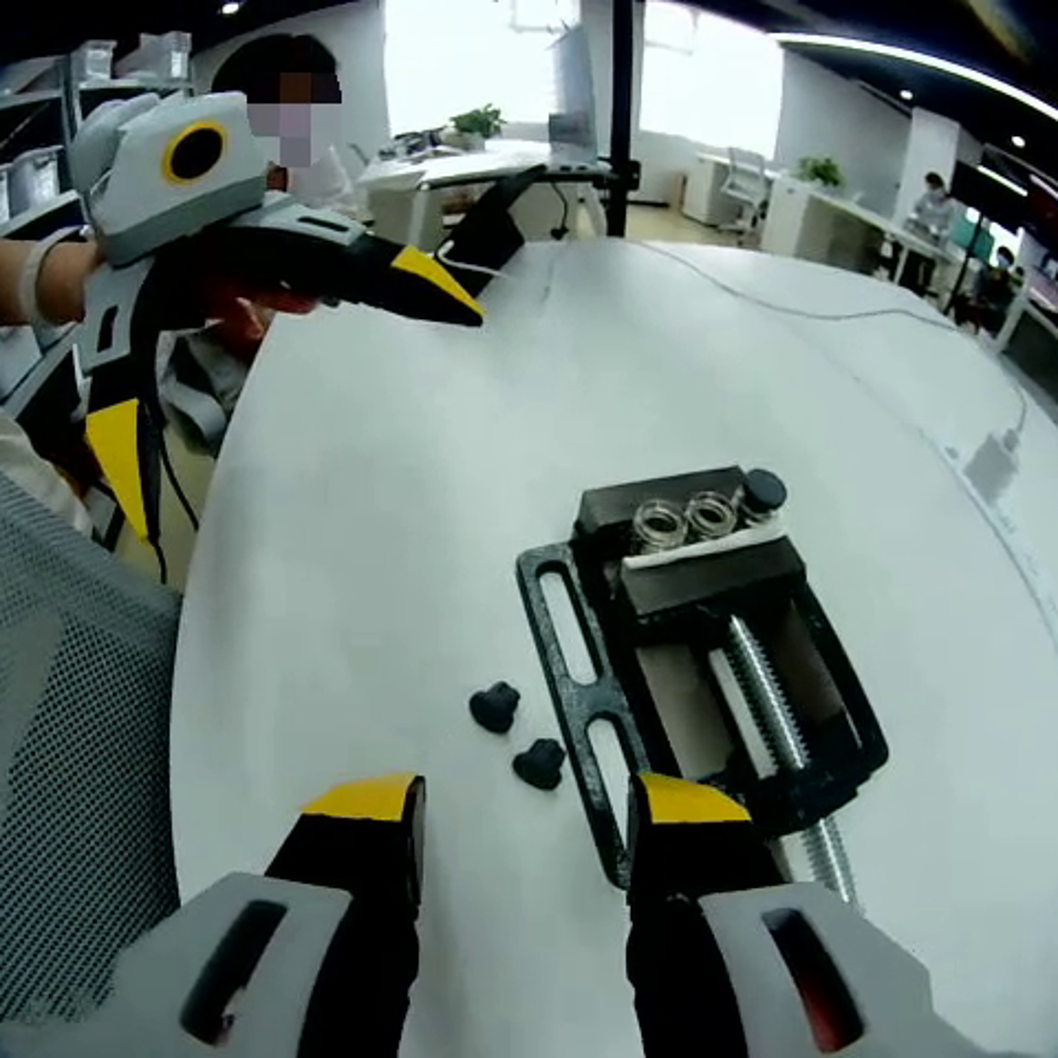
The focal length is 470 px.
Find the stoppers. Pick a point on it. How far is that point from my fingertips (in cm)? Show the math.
Where the fingertips would meet: pixel (527, 770), depth ≈ 12.5 cm
Stoppers: pixel (490, 706), depth ≈ 16.9 cm
Forward = object depth - fingertip depth = 16.9 - 12.5 = 4.4 cm
Right of the fingertips ≈ -1.3 cm
Down from the fingertips ≈ -0.6 cm
Straight-line distance = √(forward² + right² + down²) = √(4.4² + (-1.3)² + (-0.6)²) = 4.6 cm
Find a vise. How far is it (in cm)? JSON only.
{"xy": [558, 627], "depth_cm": 20.0}
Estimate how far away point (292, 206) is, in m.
0.156
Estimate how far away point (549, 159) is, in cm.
52.6
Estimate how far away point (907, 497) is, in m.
0.247
